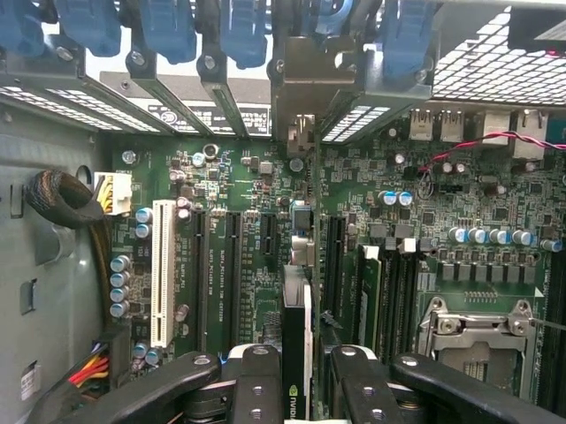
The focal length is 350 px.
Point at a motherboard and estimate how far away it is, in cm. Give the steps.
Pixel: (427, 262)
Endpoints: (113, 237), (549, 262)
Size in pixels = sqrt((549 - 113)**2 + (262 - 237)**2) = 437 px
Physical size ~ 27.2 cm
Distance from the camera = focal length * physical size / size in pixels = 350 * 27.2 / 437 = 21.8 cm
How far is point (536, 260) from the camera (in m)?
0.218
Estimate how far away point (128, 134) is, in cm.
20.4
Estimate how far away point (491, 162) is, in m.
0.212
